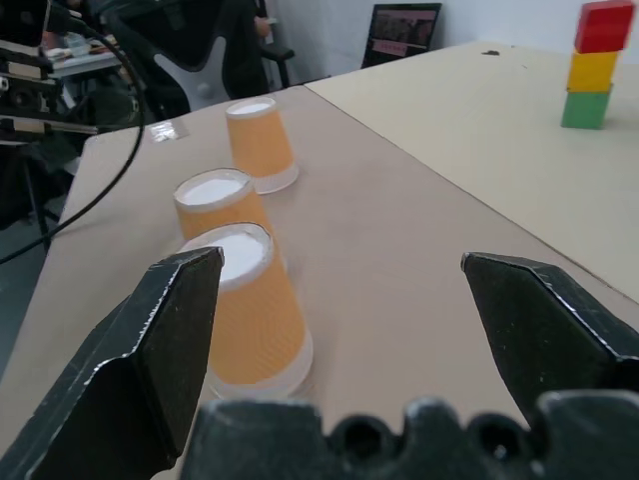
1. Now determine: point <612, 279> or point <169, 446>, which is farther from the camera?
point <612, 279>
2. Judging from the image, how far is point <50, 352> from point <379, 125>? Round it.
about 44 cm
3. how far away is point <422, 308> from the camera in this shot
Round it.
about 26 cm
4. For this image, is the camera closer to point <31, 105> or not, when compared with point <379, 125>?
yes
5. Distance of point <50, 352> from the lens? Round it.
about 28 cm
6. what is distance of point <328, 403> to the camera
Round it.
about 22 cm
